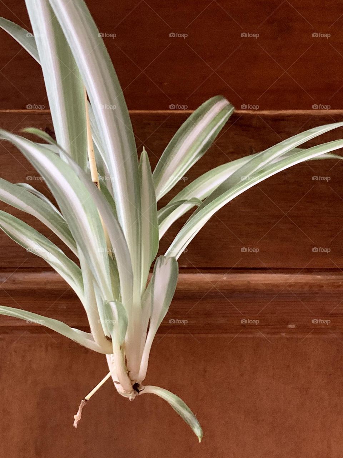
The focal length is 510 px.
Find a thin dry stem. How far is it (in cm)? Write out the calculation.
Position in the image: (94, 164)
Endpoints: (83, 87), (110, 256)
Apparent size = sqrt((110 - 83)^2 + (256 - 87)^2) = 171 px
Physical size ≈ 6.6 cm
Distance from the camera = focal length * physical size / apparent size = 510 * 6.6 / 171 = 19.7 cm
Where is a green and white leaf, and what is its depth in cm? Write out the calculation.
Position in the image: (148, 217)
Endpoints: (142, 290), (143, 148)
Apparent size = sqrt((143 - 142)^2 + (290 - 148)^2) = 142 px
Physical size ≈ 5.1 cm
Distance from the camera = focal length * physical size / apparent size = 510 * 5.1 / 142 = 18.3 cm
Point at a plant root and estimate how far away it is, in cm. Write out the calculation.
Position in the image: (79, 413)
Endpoints: (74, 427), (84, 399)
Apparent size = sqrt((84 - 74)^2 + (427 - 399)^2) = 30 px
Physical size ≈ 1.1 cm
Distance from the camera = focal length * physical size / apparent size = 510 * 1.1 / 30 = 18.7 cm
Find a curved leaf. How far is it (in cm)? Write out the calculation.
Position in the image: (190, 143)
Endpoints: (156, 195), (224, 98)
Apparent size = sqrt((224 - 156)^2 + (195 - 98)^2) = 118 px
Physical size ≈ 4.9 cm
Distance from the camera = focal length * physical size / apparent size = 510 * 4.9 / 118 = 21.2 cm
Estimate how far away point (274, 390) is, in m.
0.268
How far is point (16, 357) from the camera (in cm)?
27.1
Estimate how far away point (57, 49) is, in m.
0.172
